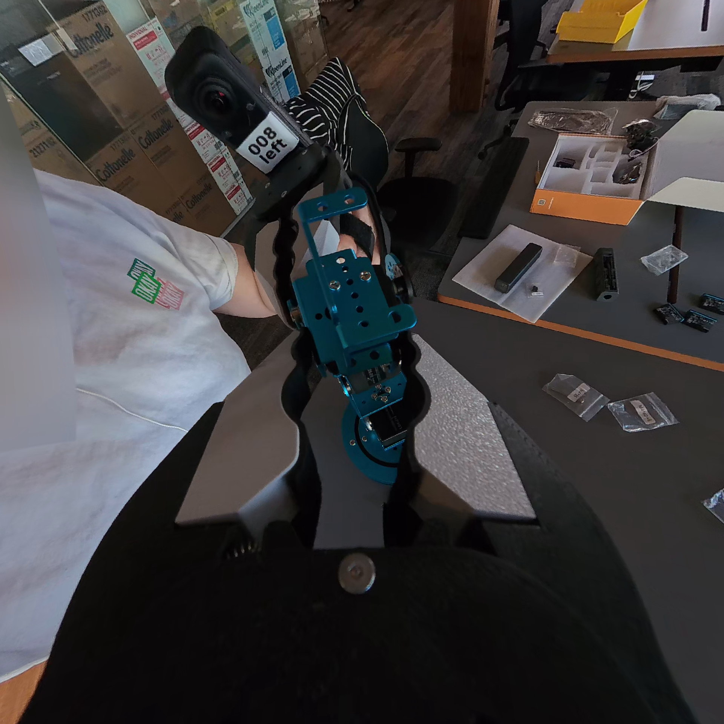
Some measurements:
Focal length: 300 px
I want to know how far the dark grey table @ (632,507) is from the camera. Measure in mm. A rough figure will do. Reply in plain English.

Measured from the camera, the dark grey table @ (632,507) is 323 millimeters away.

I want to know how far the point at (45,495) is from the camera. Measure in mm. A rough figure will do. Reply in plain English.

Measured from the camera, the point at (45,495) is 235 millimeters away.

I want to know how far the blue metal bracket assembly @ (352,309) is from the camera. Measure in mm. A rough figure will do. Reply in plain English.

Measured from the camera, the blue metal bracket assembly @ (352,309) is 129 millimeters away.

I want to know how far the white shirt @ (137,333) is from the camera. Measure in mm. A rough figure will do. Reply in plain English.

Measured from the camera, the white shirt @ (137,333) is 301 millimeters away.

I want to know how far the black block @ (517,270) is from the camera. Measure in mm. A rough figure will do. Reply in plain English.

Measured from the camera, the black block @ (517,270) is 881 millimeters away.

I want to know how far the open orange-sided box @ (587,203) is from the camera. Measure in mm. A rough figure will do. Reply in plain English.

Measured from the camera, the open orange-sided box @ (587,203) is 941 millimeters away.

